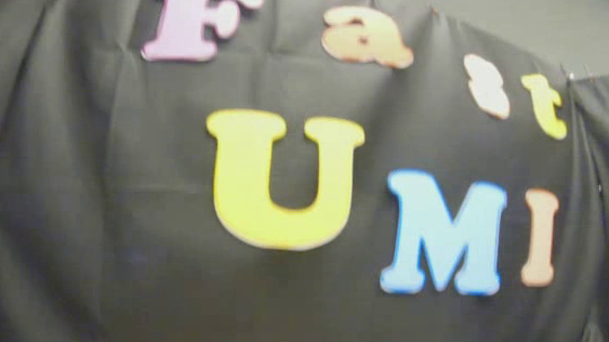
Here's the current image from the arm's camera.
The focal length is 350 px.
1. From the camera's point of view, which is nearer: the spot at pixel [510, 213] or the spot at pixel [140, 244]?
I'd say the spot at pixel [140, 244].
2. distance camera the spot at pixel [109, 107]
I need it in meters.
Somewhere near 0.705 m.
3. Judging from the image, how far is the spot at pixel [457, 239] from the spot at pixel [299, 82], in meters?
About 0.549 m, straight-line.
4. From the viewpoint of this shot, is the spot at pixel [457, 239] under 1.8 m away? Answer yes or no.
yes
5. What's the z-distance of the spot at pixel [17, 61] from the camera, in meters?
The spot at pixel [17, 61] sits about 0.665 m away.
6. Depth of the spot at pixel [32, 69] from the viewer, in meters?
0.671 m.
7. the camera and the spot at pixel [299, 82] more than 0.5 m apart? Answer yes or no.
yes
8. Kindly provide the distance between the spot at pixel [109, 107] and the spot at pixel [17, 61]. I need it in meters.
About 0.361 m, straight-line.
